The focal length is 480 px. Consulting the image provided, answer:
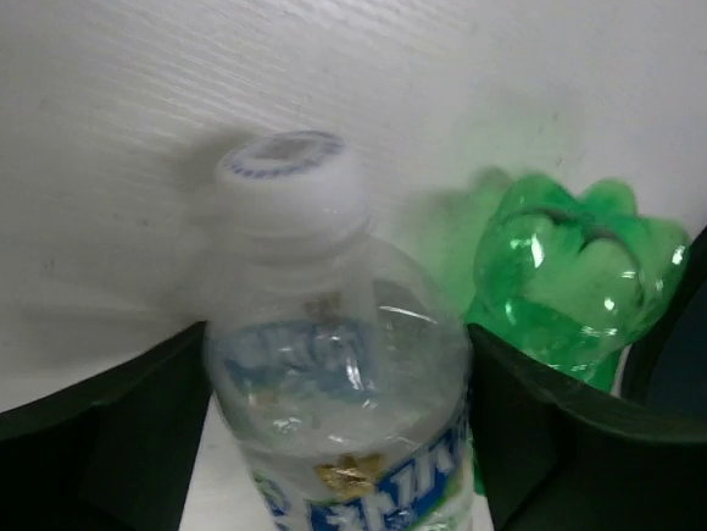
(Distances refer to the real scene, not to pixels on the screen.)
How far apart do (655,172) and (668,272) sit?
91 mm

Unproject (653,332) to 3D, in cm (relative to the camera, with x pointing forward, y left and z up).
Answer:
(27.2, -17.4, -3.9)

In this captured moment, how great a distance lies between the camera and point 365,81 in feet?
0.442

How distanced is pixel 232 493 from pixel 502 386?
13.5cm

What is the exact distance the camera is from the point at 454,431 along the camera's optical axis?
0.120 meters

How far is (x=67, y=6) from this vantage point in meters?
0.100

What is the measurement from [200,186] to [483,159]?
3.73 inches

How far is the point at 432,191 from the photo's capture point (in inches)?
6.39

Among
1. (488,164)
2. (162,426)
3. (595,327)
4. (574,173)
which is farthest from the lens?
(574,173)

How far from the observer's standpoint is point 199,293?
0.142m

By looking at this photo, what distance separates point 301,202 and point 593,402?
0.269ft

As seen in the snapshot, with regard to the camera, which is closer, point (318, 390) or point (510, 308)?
point (318, 390)

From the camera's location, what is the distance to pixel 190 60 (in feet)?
0.373

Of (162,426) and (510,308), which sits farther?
(510,308)

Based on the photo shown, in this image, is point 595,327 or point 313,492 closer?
point 313,492

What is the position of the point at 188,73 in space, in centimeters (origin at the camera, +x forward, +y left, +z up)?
(11.5, 4.0, 4.6)

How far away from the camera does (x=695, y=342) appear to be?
256mm

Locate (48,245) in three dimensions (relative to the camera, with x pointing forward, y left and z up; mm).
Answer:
(118, 76, 5)

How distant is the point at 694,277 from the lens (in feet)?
0.842

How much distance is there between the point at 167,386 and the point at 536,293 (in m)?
0.101

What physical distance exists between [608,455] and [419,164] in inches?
4.42

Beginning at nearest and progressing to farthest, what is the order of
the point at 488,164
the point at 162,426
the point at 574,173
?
the point at 162,426
the point at 488,164
the point at 574,173

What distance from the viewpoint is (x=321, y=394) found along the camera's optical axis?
11.0 cm
